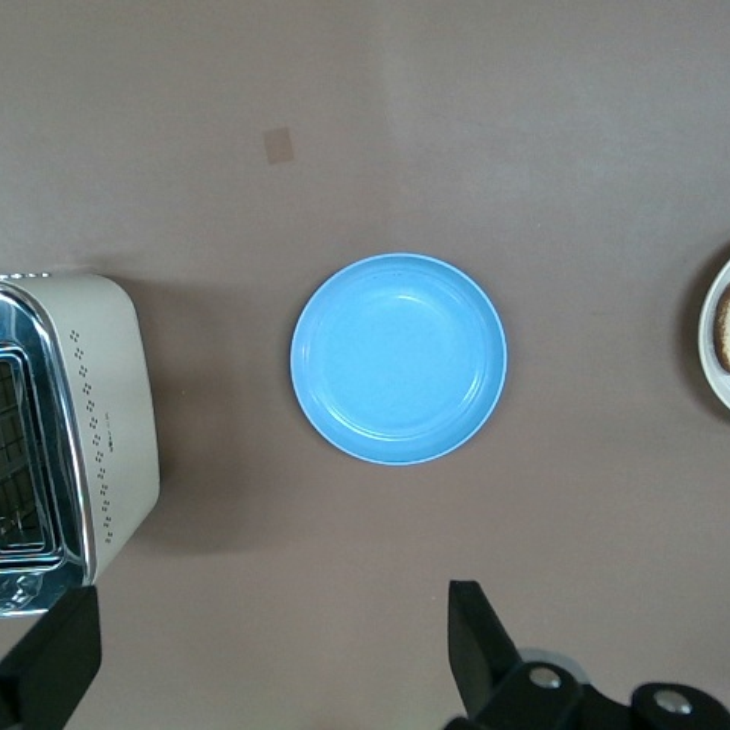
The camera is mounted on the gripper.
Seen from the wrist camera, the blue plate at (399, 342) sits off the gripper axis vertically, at 2.1 inches up.
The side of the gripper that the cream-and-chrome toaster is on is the left.
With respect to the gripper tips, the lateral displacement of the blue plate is 3.5 inches to the right.
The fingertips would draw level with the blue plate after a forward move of 15.6 inches.
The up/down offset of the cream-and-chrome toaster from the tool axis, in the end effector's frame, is 2.0 inches up.
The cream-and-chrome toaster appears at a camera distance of 15.5 inches.
